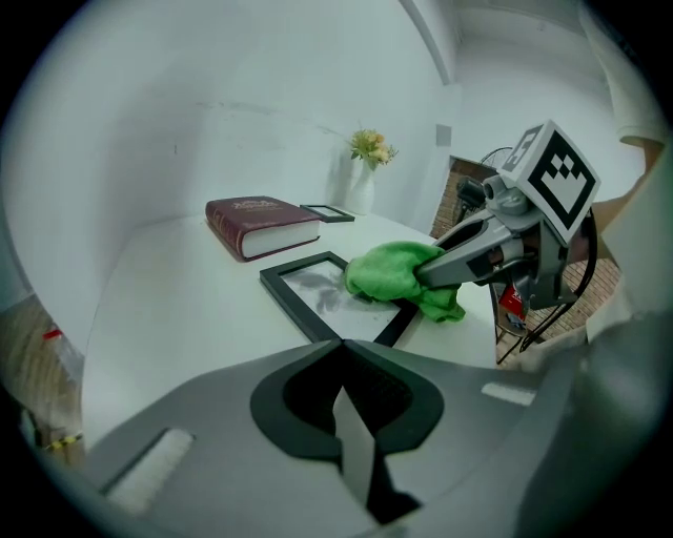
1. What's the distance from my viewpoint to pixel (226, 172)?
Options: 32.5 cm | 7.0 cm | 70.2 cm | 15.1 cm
32.5 cm
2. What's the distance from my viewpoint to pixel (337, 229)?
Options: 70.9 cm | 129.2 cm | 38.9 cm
38.9 cm
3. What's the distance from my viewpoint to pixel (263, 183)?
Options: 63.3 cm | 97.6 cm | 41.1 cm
41.1 cm
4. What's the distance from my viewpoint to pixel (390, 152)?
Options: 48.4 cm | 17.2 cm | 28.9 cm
48.4 cm
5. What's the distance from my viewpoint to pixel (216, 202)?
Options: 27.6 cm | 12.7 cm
27.6 cm
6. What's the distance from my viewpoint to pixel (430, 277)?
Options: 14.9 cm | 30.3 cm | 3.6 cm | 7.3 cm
14.9 cm
